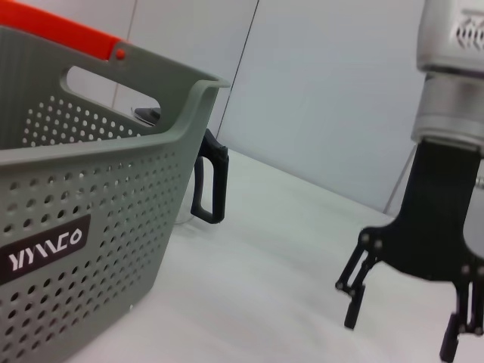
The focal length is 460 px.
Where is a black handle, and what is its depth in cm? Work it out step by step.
Position in the image: (212, 150)
Edges: (206, 221), (213, 137)
Span in pixels = sqrt((213 - 206)^2 + (221 - 137)^2) = 84 px
True span ≈ 10.1 cm
Depth = focal length * true span / span in pixels = 460 * 10.1 / 84 = 55.3 cm
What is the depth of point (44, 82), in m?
0.446
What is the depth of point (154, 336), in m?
0.355
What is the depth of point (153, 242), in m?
0.350
